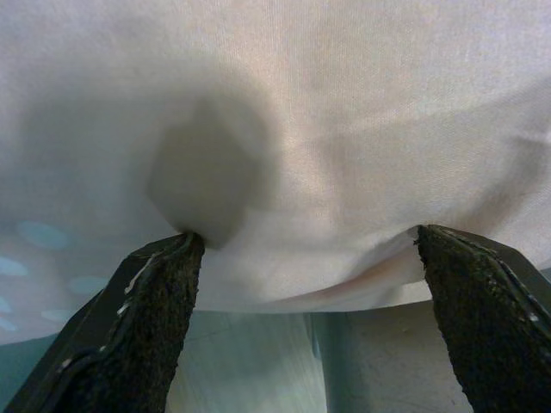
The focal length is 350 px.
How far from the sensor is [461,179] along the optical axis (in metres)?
0.094

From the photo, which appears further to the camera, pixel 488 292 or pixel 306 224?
pixel 306 224

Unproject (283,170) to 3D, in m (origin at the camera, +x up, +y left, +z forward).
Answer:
(0.009, 0.001, 0.089)

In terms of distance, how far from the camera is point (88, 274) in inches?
4.32

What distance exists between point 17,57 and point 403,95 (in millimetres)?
82

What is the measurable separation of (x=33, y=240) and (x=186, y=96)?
66 mm

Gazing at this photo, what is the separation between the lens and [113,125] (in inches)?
3.09

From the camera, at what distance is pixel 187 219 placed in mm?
95

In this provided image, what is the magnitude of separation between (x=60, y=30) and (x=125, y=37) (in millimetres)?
12

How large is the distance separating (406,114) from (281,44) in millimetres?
34

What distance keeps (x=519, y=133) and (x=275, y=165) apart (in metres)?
0.061

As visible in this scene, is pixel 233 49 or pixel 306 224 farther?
pixel 306 224

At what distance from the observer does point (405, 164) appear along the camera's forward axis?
0.297 ft

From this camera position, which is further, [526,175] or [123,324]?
[526,175]

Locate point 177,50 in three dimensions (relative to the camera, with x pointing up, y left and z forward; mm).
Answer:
(32, 22, 70)

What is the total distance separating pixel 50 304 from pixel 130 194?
6.3cm

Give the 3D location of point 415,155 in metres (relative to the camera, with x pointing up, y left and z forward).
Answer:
(0.013, -0.033, 0.089)

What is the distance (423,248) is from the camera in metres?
0.098

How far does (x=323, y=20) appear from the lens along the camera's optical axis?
0.069m

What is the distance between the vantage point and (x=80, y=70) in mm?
71

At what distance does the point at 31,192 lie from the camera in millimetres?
87
